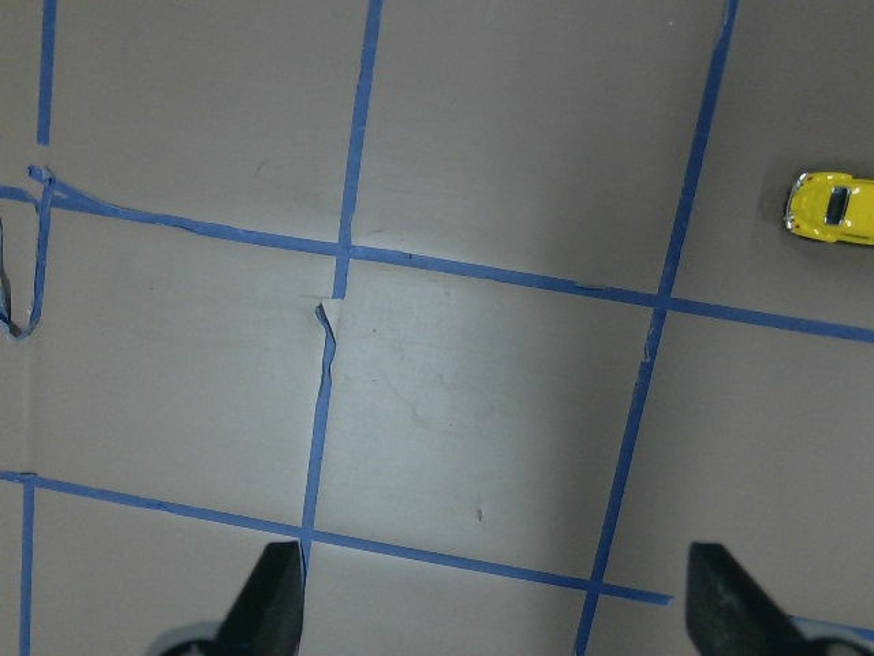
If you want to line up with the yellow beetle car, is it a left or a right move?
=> Right
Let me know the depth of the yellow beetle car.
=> Approximately 42.0 cm
